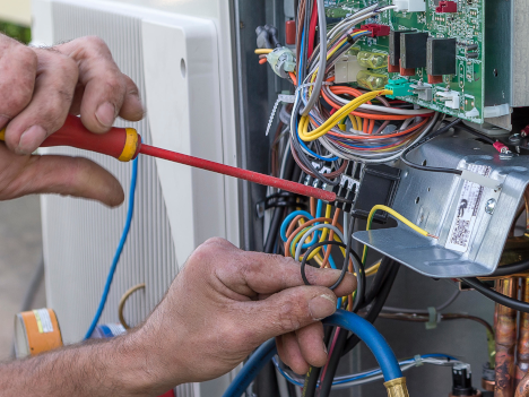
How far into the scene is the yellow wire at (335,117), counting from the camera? 1.31 m.
